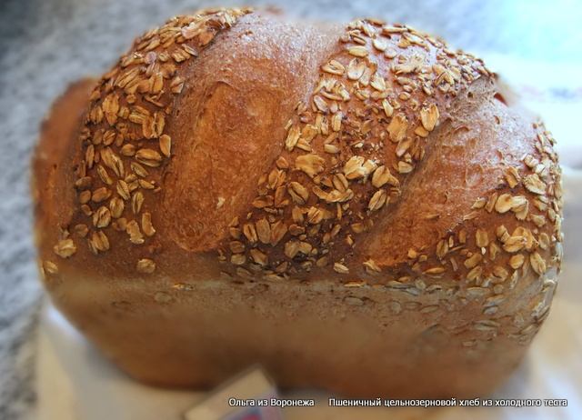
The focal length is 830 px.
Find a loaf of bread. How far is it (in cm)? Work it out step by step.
Pixel: (298, 208)
Opposite edges: (33, 179), (560, 237)
Size in pixels = √((560 − 33)² + (237 − 179)²) = 530 px
Physical size ≈ 21.5 cm
Depth = focal length × physical size ÷ size in pixels = 830 × 21.5 ÷ 530 = 33.7 cm
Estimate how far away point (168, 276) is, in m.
0.340
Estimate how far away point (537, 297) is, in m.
0.345
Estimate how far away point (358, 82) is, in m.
0.336
